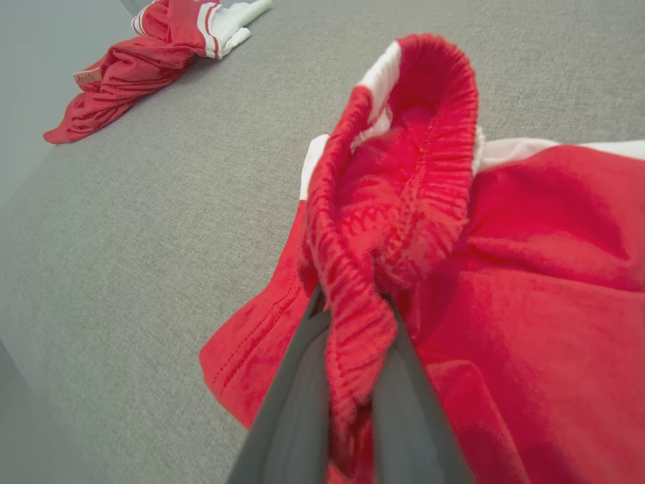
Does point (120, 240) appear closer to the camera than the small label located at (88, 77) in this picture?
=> yes
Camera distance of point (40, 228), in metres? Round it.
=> 0.33 metres
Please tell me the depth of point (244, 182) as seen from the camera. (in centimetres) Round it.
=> 23 centimetres
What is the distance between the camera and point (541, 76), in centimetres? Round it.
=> 18 centimetres
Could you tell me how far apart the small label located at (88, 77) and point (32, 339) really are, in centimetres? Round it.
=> 31 centimetres
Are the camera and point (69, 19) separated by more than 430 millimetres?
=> yes
